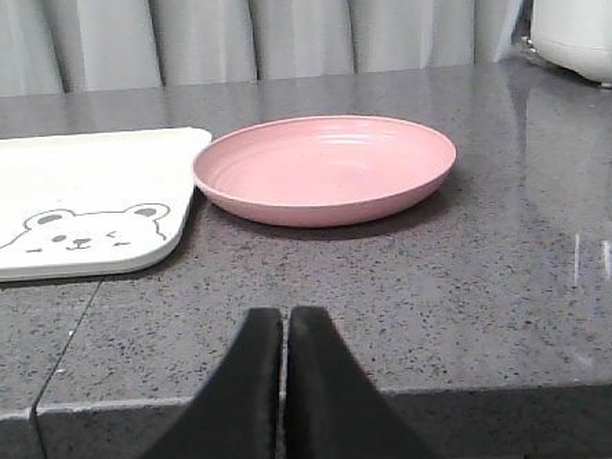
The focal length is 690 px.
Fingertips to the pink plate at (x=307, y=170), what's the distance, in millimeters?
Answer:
429 millimeters
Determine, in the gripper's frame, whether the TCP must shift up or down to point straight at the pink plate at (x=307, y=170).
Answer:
Down
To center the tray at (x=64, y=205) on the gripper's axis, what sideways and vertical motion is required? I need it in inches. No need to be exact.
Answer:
Left by 6 inches, down by 5 inches
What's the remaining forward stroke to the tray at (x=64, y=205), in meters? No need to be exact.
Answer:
0.38 meters
